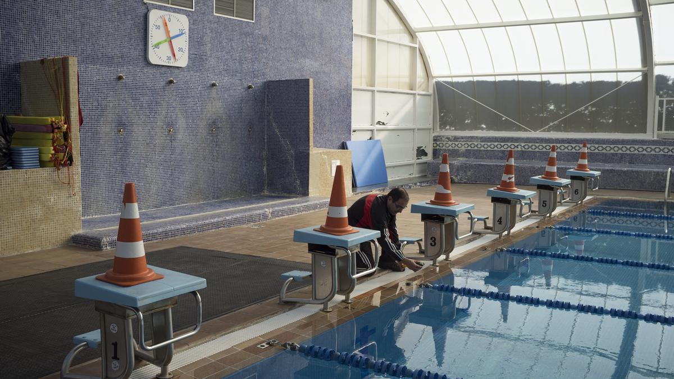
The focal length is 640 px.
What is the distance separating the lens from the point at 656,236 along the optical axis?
366 inches

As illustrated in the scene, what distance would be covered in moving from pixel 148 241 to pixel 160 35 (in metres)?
3.46

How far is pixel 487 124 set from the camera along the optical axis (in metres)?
18.6

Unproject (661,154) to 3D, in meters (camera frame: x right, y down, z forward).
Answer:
(8.07, -0.88, 15.80)

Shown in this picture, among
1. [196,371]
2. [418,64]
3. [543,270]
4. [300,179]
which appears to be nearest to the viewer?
[196,371]

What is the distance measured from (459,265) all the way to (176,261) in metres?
3.15

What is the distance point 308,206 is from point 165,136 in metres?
2.70

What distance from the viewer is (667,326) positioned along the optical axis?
502 cm

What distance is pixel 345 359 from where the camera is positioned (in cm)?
418

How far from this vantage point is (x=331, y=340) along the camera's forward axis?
458cm

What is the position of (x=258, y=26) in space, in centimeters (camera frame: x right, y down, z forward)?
(-146, -302, 1176)

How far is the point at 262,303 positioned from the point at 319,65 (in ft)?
29.1

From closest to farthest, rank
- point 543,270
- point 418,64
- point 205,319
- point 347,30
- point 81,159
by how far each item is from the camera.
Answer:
point 205,319, point 543,270, point 81,159, point 347,30, point 418,64

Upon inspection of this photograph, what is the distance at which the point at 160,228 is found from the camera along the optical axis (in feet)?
27.4

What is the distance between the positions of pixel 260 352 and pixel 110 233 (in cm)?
427

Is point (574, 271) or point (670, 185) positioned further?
point (670, 185)

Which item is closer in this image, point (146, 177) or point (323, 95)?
point (146, 177)

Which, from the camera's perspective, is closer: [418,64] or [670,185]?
[670,185]

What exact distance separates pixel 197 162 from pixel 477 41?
10.3 m

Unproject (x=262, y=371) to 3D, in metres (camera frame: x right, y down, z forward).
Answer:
(-0.46, 1.14, 3.96)

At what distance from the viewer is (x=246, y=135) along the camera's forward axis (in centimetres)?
1171

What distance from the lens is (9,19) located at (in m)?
7.83

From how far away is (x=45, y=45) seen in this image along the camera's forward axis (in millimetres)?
8273
